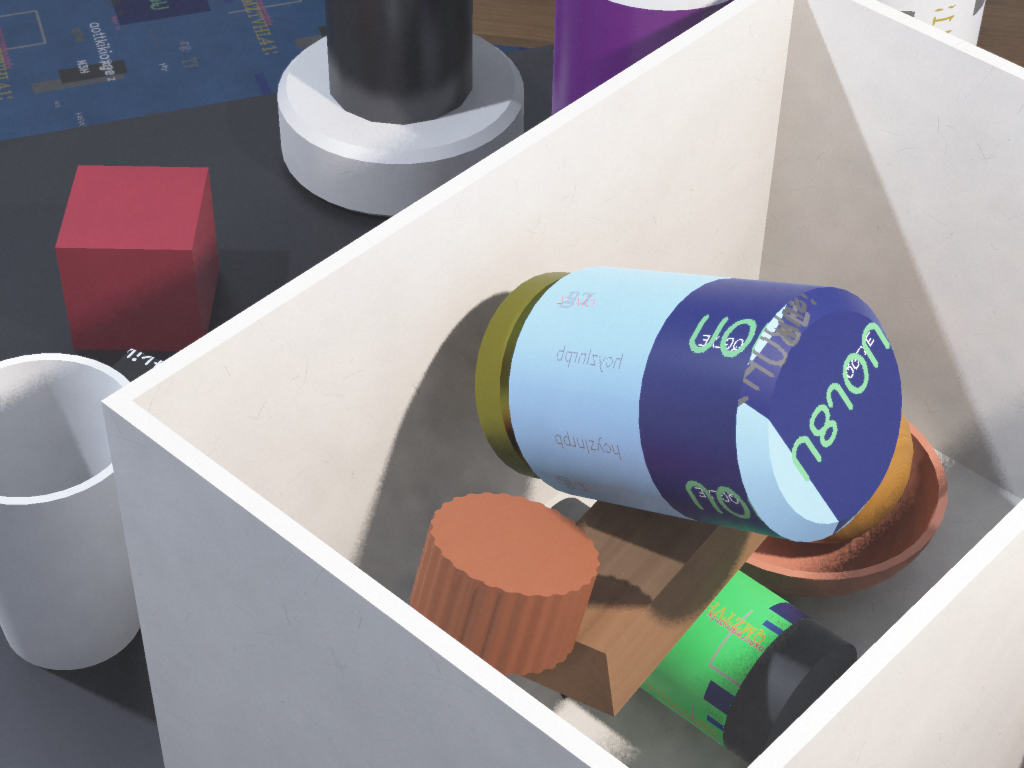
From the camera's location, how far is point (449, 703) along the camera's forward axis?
1.550 ft

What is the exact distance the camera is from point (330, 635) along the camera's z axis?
1.637 feet

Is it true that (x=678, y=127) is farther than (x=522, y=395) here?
Yes

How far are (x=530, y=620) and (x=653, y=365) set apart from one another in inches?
3.04

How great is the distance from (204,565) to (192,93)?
5.805ft

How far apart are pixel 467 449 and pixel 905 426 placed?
5.95 inches

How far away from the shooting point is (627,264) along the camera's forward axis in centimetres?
68.9

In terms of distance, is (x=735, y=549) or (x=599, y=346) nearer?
(x=599, y=346)

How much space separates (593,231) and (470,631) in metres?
0.168

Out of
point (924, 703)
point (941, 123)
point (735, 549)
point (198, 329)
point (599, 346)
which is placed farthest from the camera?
point (198, 329)

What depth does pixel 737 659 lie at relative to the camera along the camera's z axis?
615 millimetres

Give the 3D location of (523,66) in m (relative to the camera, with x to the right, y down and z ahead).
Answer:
(0.005, -0.148, 0.939)

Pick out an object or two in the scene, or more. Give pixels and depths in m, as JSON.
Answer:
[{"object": "jar", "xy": [694, 396], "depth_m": 0.538}, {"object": "cap", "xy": [506, 580], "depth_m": 0.543}]

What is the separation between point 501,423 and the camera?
0.601 m

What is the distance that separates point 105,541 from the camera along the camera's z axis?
63.3cm

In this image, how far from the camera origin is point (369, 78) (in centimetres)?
83.0

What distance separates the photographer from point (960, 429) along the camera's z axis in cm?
73.7

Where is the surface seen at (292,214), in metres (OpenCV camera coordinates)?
(-0.093, -0.072, 0.855)
